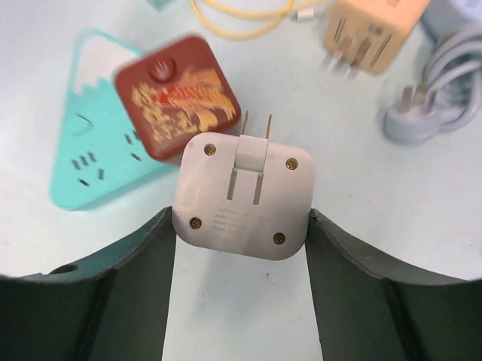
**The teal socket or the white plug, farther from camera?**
teal socket

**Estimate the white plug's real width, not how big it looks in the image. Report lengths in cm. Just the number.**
6.3

